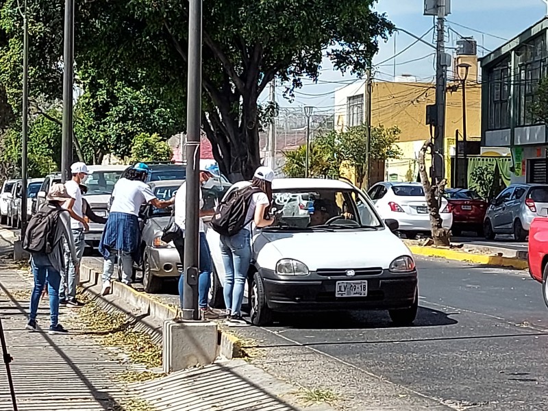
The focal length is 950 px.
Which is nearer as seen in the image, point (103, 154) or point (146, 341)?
point (146, 341)

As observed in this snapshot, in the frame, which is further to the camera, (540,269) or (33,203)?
(33,203)

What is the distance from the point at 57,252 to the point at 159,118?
29802 mm

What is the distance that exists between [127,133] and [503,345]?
31918mm

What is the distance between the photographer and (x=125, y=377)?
8758 mm

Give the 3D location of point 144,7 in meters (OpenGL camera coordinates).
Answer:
(-3.16, 4.81, -23.23)

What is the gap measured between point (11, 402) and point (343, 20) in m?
17.7

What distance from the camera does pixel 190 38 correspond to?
28.3 feet

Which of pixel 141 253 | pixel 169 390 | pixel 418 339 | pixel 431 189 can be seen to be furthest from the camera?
pixel 431 189

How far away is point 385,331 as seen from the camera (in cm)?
1018

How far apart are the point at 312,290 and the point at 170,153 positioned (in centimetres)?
3593

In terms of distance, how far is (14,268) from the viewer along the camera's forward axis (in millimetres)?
19016

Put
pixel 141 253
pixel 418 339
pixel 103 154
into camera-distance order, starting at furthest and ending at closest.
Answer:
pixel 103 154
pixel 141 253
pixel 418 339

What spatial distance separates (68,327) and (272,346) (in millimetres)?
3536

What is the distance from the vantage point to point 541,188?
26.1m

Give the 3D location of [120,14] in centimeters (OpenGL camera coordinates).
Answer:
(-401, 500, -2492)

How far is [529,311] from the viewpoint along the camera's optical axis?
466 inches

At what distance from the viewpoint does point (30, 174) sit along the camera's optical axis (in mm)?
54375

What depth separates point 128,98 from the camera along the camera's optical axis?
3922 centimetres

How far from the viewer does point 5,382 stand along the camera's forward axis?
329 inches

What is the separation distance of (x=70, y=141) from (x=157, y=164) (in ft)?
11.1

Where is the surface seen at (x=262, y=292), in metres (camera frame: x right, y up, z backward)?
(-0.12, -0.93, -10.21)

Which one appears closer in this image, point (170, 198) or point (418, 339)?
point (418, 339)
